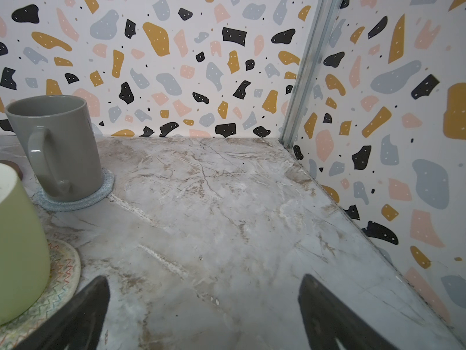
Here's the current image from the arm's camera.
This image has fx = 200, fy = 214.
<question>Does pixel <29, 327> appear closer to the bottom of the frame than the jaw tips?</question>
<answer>yes</answer>
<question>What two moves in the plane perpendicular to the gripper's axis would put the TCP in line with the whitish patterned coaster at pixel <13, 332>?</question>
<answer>15.6cm left / 9.2cm down</answer>
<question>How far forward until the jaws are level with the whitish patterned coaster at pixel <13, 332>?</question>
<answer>2.5cm</answer>
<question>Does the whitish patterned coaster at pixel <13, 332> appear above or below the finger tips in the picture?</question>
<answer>below</answer>
